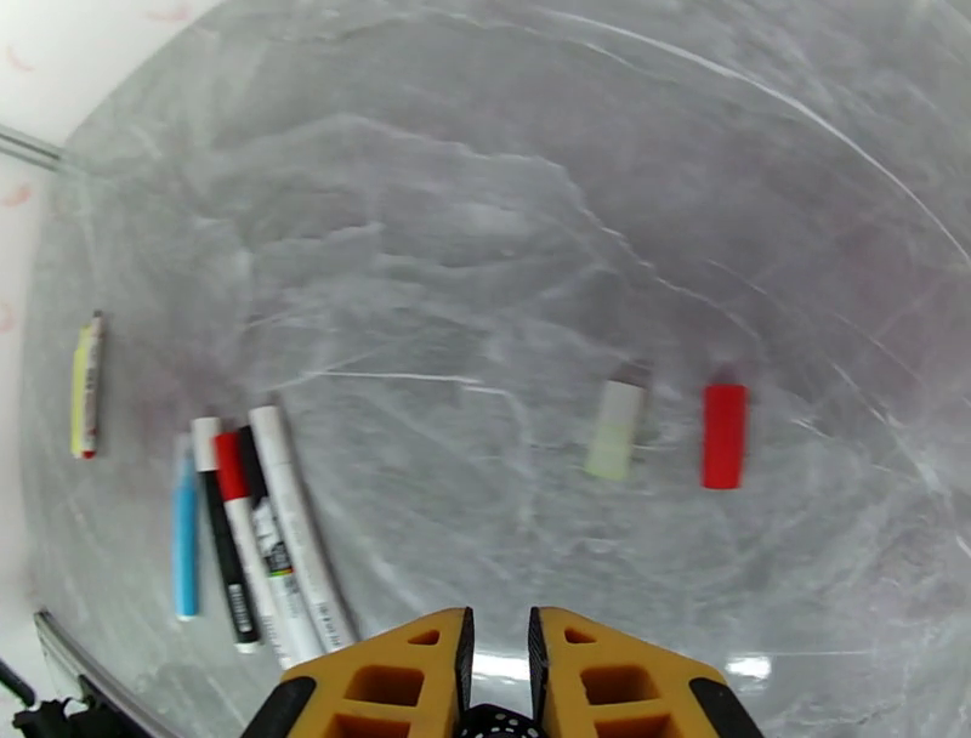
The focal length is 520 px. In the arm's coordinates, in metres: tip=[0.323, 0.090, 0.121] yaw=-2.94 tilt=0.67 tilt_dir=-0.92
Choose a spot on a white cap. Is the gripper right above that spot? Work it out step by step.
White cap: pixel (614, 430)
Where the gripper would land: (599, 525)
Error right in the image ≈ 0.007 m
Error up in the image ≈ 0.038 m
Image right, in the arm's axes = (cos(yaw), sin(yaw)) = (cos(-2.94), sin(-2.94)) = (-0.980, -0.200)
Image up, in the arm's axes = (-sin(yaw), cos(yaw)) = (0.200, -0.980)
Move = error right × image right + error up × image up = 0.007 × (-0.980, -0.200) + 0.038 × (0.200, -0.980) = (0.001, -0.039) m
New position = tip + move = (0.323, 0.090) + (0.001, -0.039) = (0.324, 0.051) m
Length of the move = √(0.001² + (-0.039)²) = 0.039 m
Lined up (within 0.02 m)? 0.039 ≥ 0.02, so no
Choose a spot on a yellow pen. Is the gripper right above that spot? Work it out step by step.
Yellow pen: pixel (85, 385)
Where the gripper would land: (599, 525)
Error right in the image ≈ -0.420 m
Error up in the image ≈ 0.067 m
Image right, in the arm's axes = (cos(yaw), sin(yaw)) = (cos(-2.94), sin(-2.94)) = (-0.980, -0.200)
Image up, in the arm's axes = (-sin(yaw), cos(yaw)) = (0.200, -0.980)
Move = error right × image right + error up × image up = -0.420 × (-0.980, -0.200) + 0.067 × (0.200, -0.980) = (0.425, 0.018) m
New position = tip + move = (0.323, 0.090) + (0.425, 0.018) = (0.748, 0.108) m
Length of the move = √(0.425² + 0.018²) = 0.425 m
Lined up (within 0.02 m)? 0.425 ≥ 0.02, so no
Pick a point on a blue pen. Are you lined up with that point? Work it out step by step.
Blue pen: pixel (186, 546)
Where the gripper would land: (599, 525)
Error right in the image ≈ -0.256 m
Error up in the image ≈ -0.042 m
Image right, in the arm's axes = (cos(yaw), sin(yaw)) = (cos(-2.94), sin(-2.94)) = (-0.980, -0.200)
Image up, in the arm's axes = (-sin(yaw), cos(yaw)) = (0.200, -0.980)
Move = error right × image right + error up × image up = -0.256 × (-0.980, -0.200) + (-0.042) × (0.200, -0.980) = (0.242, 0.092) m
New position = tip + move = (0.323, 0.090) + (0.242, 0.092) = (0.565, 0.182) m
Length of the move = √(0.242² + 0.092²) = 0.259 m
Lined up (within 0.02 m)? 0.259 ≥ 0.02, so no
